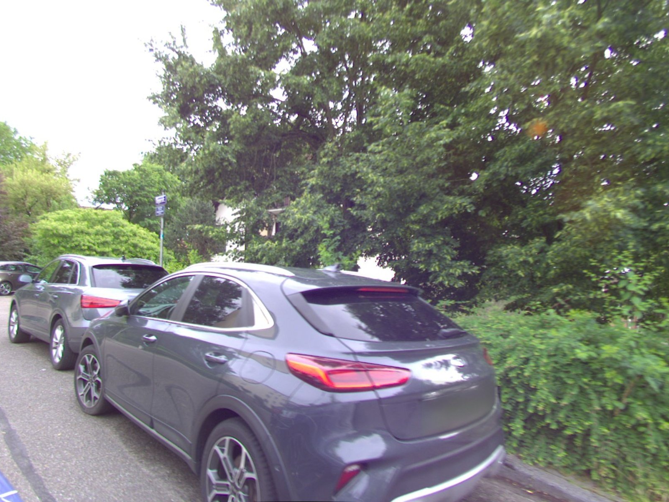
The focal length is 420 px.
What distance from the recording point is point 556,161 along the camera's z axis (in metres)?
5.57

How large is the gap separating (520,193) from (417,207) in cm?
155

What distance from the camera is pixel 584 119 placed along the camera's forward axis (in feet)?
14.7

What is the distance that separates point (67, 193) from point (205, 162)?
32991 millimetres

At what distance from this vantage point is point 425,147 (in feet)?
18.8

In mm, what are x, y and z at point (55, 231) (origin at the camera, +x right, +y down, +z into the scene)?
(-12958, -871, 18501)

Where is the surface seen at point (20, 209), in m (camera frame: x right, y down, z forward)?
(-29.62, -3.82, 37.33)

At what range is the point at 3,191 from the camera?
30274 millimetres

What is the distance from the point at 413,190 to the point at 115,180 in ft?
120

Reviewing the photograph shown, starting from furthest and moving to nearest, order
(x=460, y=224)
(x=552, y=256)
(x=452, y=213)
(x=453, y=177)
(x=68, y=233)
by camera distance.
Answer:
(x=68, y=233) > (x=460, y=224) > (x=453, y=177) > (x=452, y=213) > (x=552, y=256)

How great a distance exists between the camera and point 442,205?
5.91 metres

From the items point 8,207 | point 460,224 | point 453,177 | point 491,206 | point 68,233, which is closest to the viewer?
point 491,206

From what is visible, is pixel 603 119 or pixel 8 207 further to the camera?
pixel 8 207

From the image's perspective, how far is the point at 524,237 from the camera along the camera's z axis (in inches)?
263

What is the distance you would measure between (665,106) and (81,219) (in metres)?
22.7

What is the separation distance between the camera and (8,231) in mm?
28095

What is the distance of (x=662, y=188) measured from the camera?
4.40 meters

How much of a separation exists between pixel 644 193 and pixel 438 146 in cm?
228

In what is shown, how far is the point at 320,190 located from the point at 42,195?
33971 millimetres

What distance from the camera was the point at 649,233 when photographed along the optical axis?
159 inches

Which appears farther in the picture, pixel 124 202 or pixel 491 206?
pixel 124 202

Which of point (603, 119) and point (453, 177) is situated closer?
point (603, 119)

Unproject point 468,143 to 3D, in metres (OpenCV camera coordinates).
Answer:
(2.03, -1.60, 6.53)
